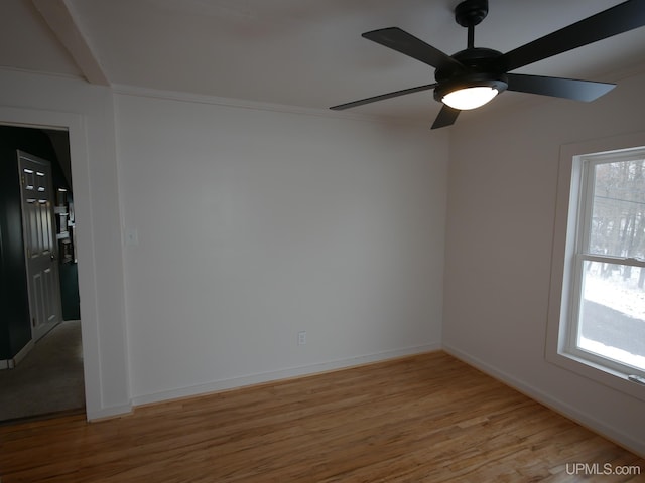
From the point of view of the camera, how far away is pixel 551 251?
2.59 m

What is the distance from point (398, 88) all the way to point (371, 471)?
8.46ft

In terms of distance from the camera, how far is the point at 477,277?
3275mm

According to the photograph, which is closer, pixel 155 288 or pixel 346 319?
pixel 155 288

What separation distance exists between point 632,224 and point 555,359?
113 centimetres

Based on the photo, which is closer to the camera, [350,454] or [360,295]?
[350,454]

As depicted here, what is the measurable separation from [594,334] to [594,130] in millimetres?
1510

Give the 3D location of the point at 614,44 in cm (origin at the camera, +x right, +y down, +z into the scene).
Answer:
(162, -109, 181)

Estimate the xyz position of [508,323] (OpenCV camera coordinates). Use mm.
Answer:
(1684, 744, 2965)

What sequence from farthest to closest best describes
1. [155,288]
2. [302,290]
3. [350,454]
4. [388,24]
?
[302,290], [155,288], [350,454], [388,24]

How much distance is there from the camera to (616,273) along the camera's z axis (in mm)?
2340

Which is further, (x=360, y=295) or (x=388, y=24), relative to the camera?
(x=360, y=295)

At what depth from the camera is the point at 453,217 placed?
3533 mm

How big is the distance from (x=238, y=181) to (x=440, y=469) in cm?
249

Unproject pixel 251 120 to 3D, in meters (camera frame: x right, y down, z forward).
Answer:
(-0.60, -1.02, 2.76)

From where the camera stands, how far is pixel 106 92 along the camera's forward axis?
2.29 metres

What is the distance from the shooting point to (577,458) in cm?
207

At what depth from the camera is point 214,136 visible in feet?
8.73

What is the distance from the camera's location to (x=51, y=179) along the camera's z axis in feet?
13.9

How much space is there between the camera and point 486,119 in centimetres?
311

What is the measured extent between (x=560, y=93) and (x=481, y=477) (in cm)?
212

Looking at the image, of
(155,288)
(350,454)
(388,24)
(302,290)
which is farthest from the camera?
(302,290)

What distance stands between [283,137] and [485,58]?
1849 mm
